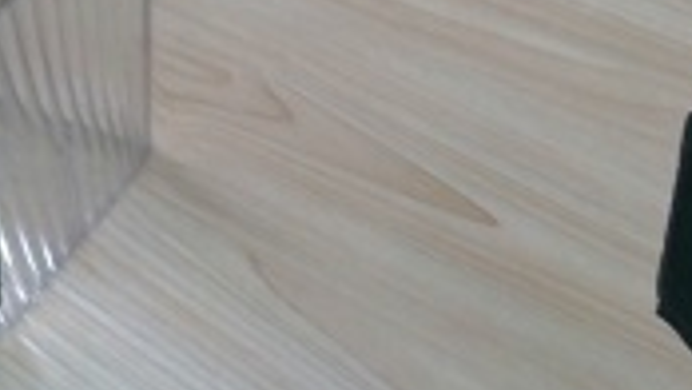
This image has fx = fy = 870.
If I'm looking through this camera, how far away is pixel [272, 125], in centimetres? About 27.9 centimetres.
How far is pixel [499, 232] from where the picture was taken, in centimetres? It's about 26.8 centimetres away.
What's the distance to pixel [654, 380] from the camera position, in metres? Depth: 0.249 metres.
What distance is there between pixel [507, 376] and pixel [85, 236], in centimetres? Just about 12.4 centimetres.
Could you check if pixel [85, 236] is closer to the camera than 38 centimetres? Yes
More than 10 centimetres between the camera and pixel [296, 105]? Yes
